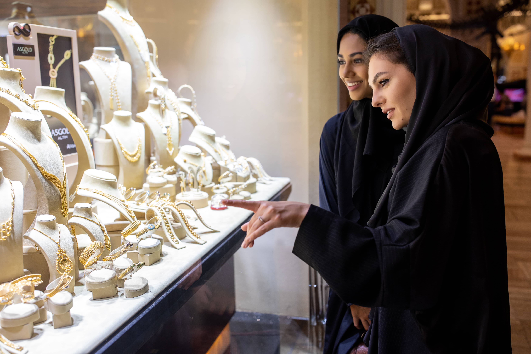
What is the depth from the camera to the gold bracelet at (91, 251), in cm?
121.0
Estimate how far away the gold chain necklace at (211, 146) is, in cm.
258.4
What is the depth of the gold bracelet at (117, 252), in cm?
130.3
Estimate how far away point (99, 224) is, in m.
1.363
